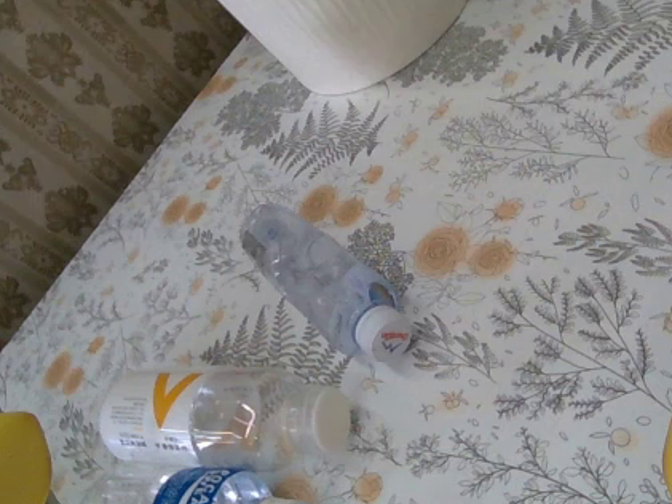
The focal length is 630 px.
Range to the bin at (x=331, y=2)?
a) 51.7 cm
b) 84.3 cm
a
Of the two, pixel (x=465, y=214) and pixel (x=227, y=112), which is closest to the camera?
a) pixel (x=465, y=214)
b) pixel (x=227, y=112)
a
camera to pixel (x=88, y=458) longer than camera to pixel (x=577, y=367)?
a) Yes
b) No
a
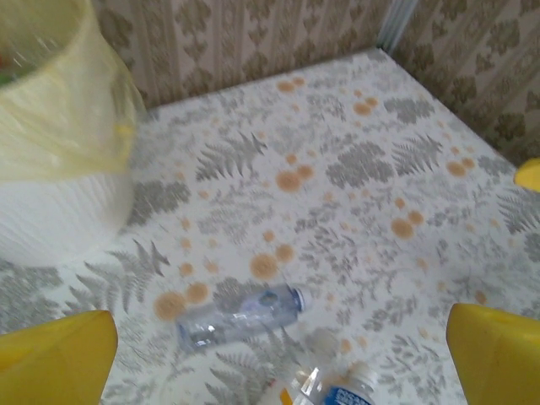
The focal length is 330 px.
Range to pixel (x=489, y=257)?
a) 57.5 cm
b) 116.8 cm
a
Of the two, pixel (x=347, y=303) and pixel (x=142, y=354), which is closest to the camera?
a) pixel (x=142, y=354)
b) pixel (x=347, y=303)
a
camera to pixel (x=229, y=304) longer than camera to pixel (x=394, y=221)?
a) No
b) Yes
a
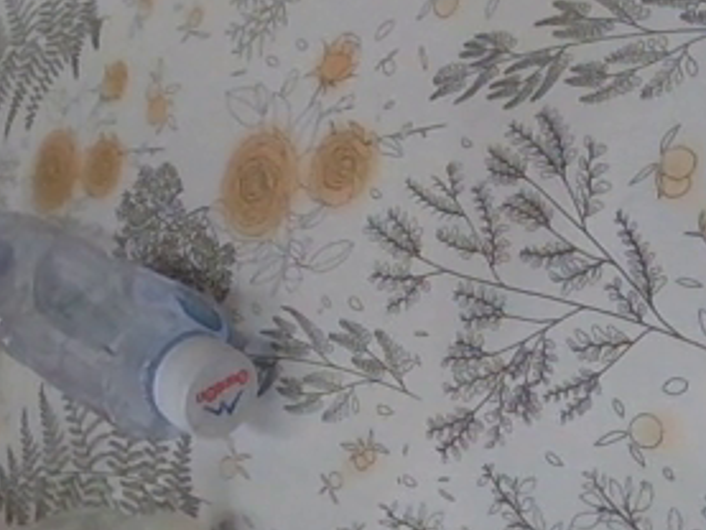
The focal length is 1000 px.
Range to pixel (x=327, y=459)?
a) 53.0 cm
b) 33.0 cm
b
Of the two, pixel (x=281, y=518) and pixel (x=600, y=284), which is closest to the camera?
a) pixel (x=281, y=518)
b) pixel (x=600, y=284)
b
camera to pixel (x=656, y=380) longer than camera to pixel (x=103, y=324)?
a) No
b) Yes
a
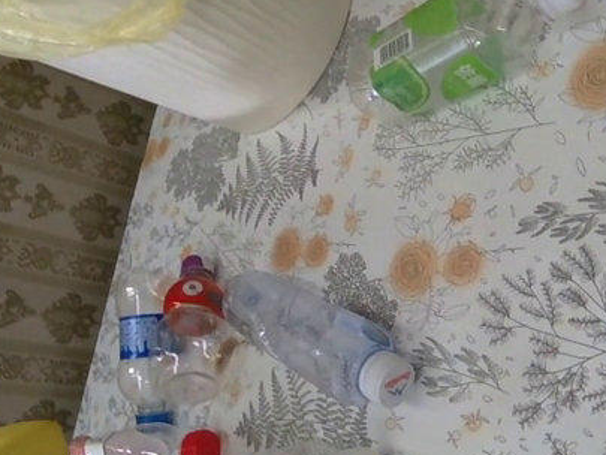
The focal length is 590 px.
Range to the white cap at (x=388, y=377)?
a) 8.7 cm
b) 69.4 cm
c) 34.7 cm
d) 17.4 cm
c
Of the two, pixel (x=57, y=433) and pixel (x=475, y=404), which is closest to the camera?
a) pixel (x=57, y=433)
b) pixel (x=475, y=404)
a
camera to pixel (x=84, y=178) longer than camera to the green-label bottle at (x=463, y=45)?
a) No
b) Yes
b
